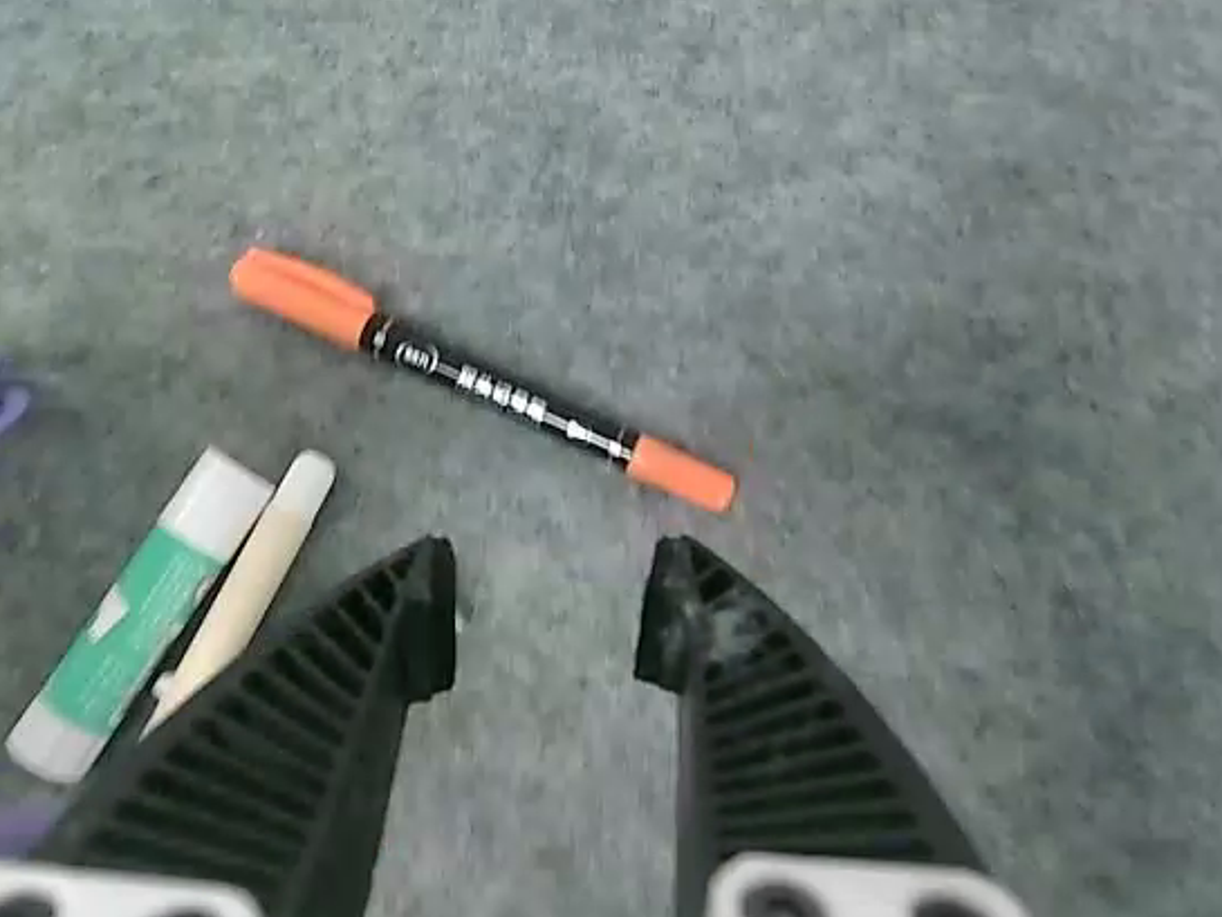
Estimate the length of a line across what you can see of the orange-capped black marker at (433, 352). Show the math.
Physical size: about 13.9 cm
Opposite edges: (236, 263), (736, 490)
Size in pixels = sqrt((736 - 236)^2 + (490 - 263)^2) = 549 px
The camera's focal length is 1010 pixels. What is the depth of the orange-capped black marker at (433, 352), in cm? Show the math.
Distance from the camera = focal length * physical size / size in pixels = 1010 * 13.9 / 549 = 25.6 cm
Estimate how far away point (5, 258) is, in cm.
28.1
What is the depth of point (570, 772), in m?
0.234
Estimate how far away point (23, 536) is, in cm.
25.9
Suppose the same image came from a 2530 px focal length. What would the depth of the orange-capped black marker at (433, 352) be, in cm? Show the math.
Distance from the camera = focal length * physical size / size in pixels = 2530 * 13.9 / 549 = 64.1 cm
